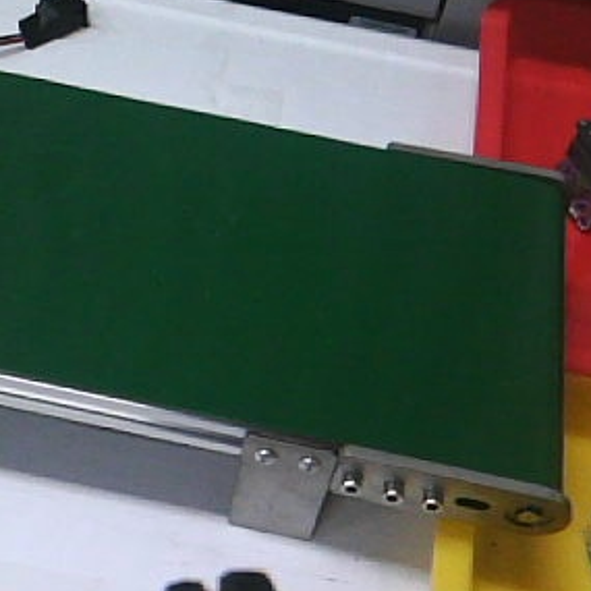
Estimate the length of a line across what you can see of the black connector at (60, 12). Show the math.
Real size ≈ 4.0 cm
Edge pixels: (21, 33), (84, 1)
Size in pixels = sqrt((84 - 21)^2 + (33 - 1)^2) = 71 px
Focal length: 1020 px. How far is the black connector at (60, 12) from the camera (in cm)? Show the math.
Depth = focal length * real size / size in pixels = 1020 * 4.0 / 71 = 57.5 cm
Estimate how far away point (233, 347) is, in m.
0.370
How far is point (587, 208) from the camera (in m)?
0.495
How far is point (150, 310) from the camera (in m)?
0.376
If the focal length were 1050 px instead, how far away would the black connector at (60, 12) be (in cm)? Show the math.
Depth = focal length * real size / size in pixels = 1050 * 4.0 / 71 = 59.2 cm
